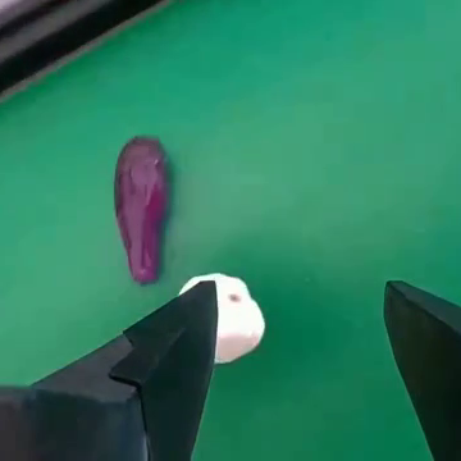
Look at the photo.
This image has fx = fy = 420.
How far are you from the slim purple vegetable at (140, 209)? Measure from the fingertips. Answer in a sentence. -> The Euclidean distance from the gripper fingertips to the slim purple vegetable at (140, 209) is 87 mm.
